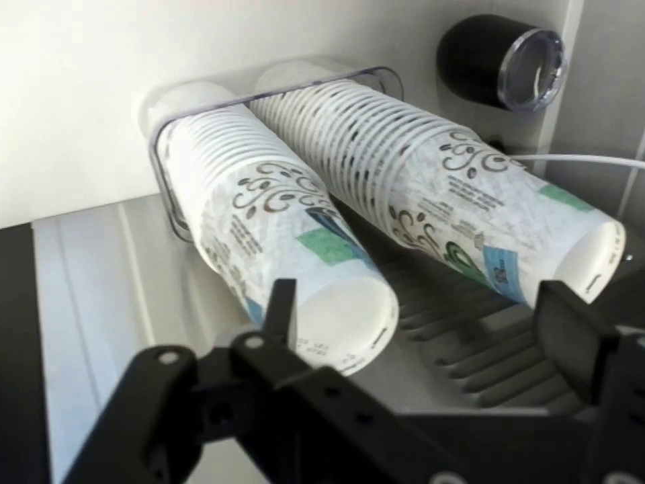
Not the pixel distance, the real one: how far is the black tumbler at (498, 63) from point (361, 62)? around 133 mm
Along the viewing direction, how far away is the black tumbler at (498, 63)? around 469 mm
Tell me the distance from the viewpoint to point (547, 404). around 269 mm
Quick one: depth of point (38, 158)? around 413 mm
i need the depth for point (3, 233) around 417 mm
